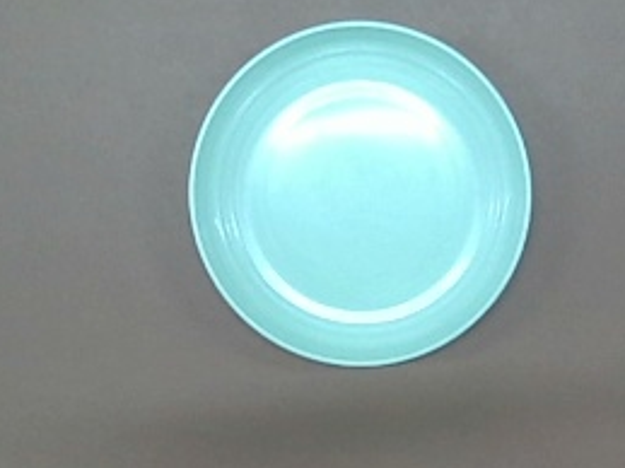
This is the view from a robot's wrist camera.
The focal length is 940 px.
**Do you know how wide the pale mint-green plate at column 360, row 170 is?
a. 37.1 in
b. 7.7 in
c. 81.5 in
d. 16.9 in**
b

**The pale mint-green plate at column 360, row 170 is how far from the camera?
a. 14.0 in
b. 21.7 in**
b

